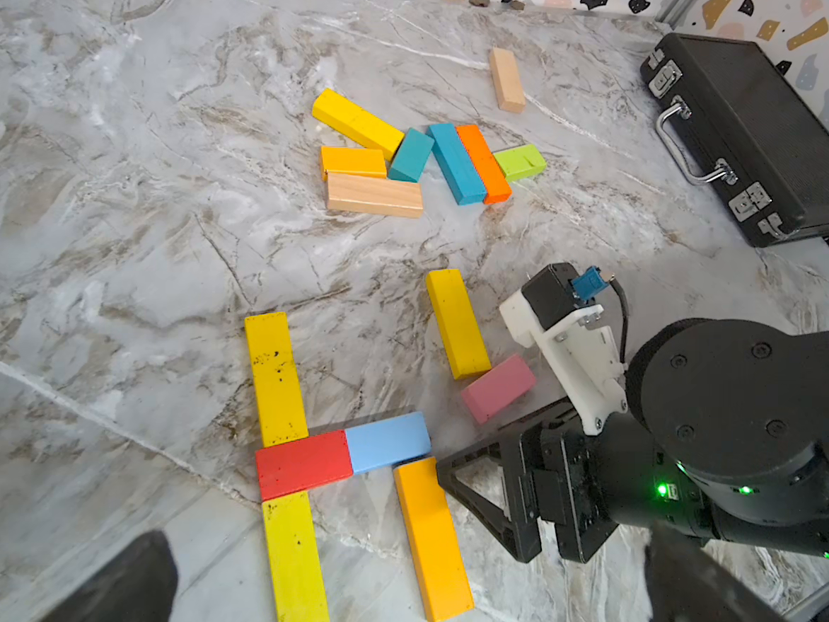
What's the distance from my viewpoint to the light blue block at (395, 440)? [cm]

34

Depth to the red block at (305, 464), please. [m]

0.31

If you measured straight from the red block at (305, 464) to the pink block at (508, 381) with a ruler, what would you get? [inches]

7

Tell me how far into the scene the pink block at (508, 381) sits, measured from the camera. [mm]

387

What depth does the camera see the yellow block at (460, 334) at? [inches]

16

